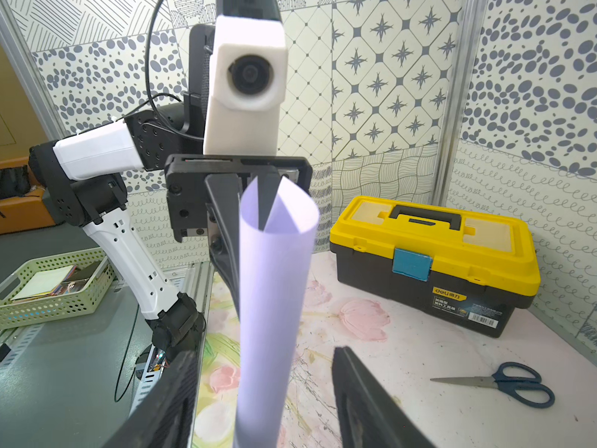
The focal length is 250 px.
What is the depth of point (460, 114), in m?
0.67
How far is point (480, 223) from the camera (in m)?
0.51
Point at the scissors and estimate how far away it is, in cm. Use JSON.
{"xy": [500, 381], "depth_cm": 42.7}
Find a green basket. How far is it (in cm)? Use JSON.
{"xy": [5, 314], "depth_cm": 67.5}
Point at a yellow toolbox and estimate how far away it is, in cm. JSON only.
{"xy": [450, 262], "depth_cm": 46.4}
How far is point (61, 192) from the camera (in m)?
0.39
